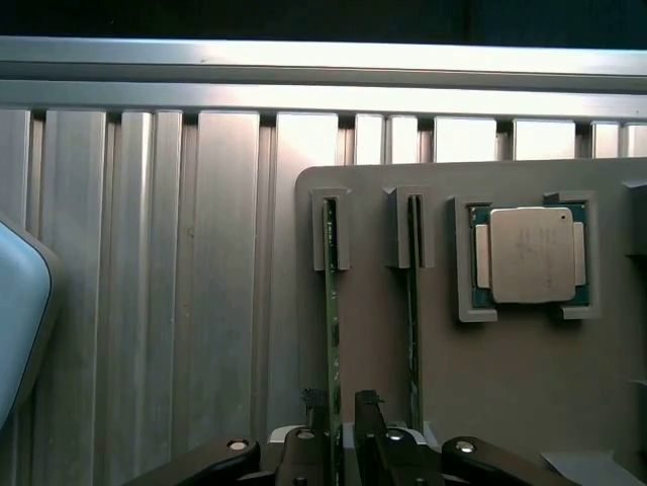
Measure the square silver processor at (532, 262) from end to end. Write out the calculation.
Real span ≈ 4.3 cm
Edge pixels: (532, 208), (532, 303)
Apparent span = 303 − 208 = 95 px
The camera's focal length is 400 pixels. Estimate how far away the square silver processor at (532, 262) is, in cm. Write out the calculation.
Distance = focal length × real span ÷ apparent span = 400 × 4.3 ÷ 95 = 18.1 cm
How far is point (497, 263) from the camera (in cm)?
17.7
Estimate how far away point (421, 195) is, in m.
0.169
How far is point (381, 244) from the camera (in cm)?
19.3
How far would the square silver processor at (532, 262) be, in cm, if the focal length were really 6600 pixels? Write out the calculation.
Distance = focal length × real span ÷ apparent span = 6600 × 4.3 ÷ 95 = 298.7 cm
